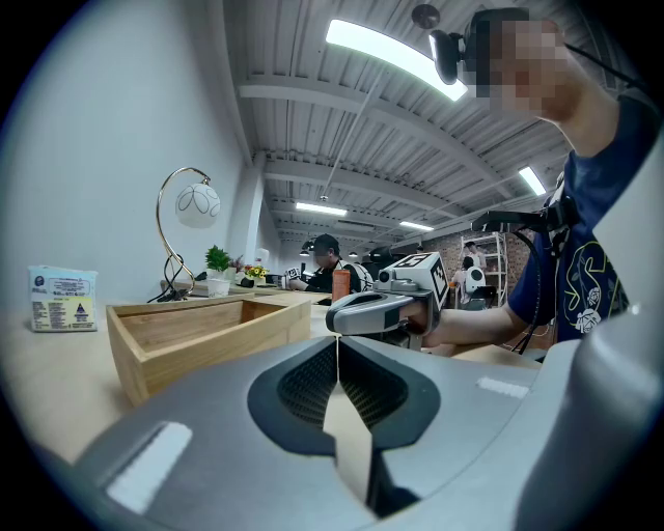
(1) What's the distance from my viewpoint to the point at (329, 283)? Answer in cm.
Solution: That's 124.6cm.
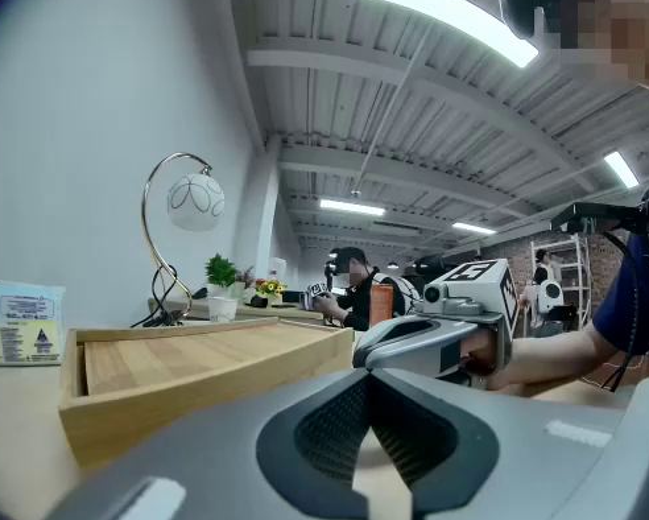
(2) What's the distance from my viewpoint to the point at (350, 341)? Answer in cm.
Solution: That's 30.5cm.
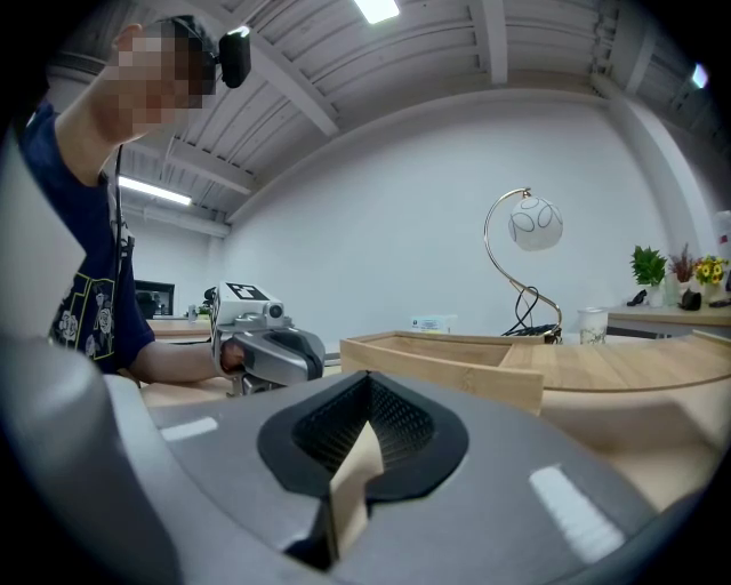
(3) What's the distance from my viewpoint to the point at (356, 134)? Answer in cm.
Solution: That's 148.7cm.
